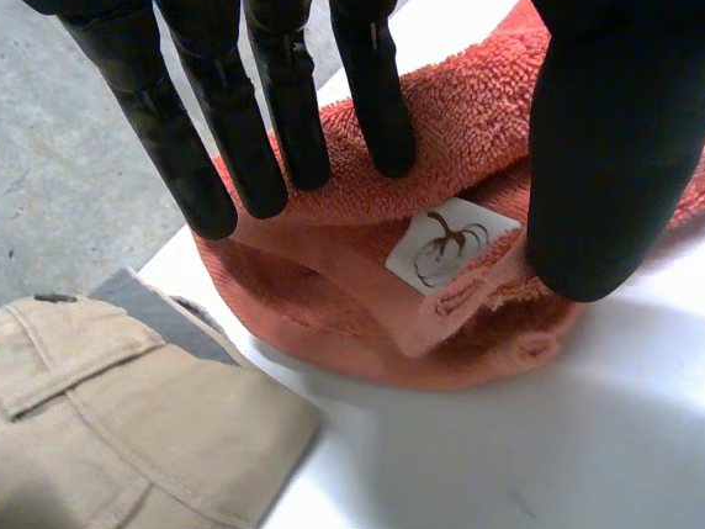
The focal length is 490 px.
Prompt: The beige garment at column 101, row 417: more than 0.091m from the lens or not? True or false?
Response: true

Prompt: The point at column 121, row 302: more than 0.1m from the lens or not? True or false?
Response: true

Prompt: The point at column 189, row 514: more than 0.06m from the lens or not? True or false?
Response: true

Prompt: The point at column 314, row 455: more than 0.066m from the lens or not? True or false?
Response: true

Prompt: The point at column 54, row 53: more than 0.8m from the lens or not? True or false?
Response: false

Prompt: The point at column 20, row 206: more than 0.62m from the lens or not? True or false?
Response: false

